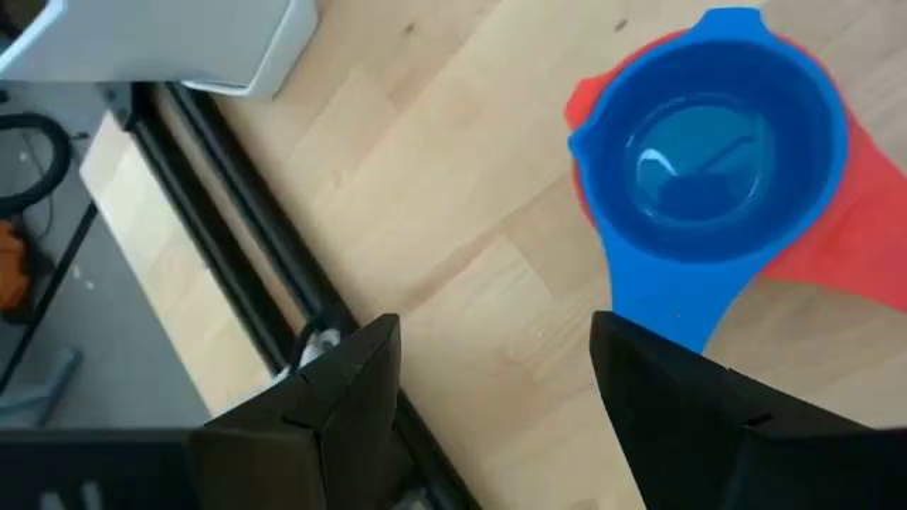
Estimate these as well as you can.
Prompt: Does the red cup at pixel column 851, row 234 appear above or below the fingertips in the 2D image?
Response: Above.

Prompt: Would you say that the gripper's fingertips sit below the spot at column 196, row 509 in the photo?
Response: No.

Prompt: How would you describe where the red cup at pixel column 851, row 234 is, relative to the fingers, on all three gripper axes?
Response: Right 11.5 cm, then up 1.4 cm, then forward 4.2 cm.

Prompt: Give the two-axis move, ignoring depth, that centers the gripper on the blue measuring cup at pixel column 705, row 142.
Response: Right 8.9 cm, then up 3.7 cm.

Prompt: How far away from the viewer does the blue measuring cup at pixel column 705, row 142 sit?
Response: Approx. 18.2 cm.

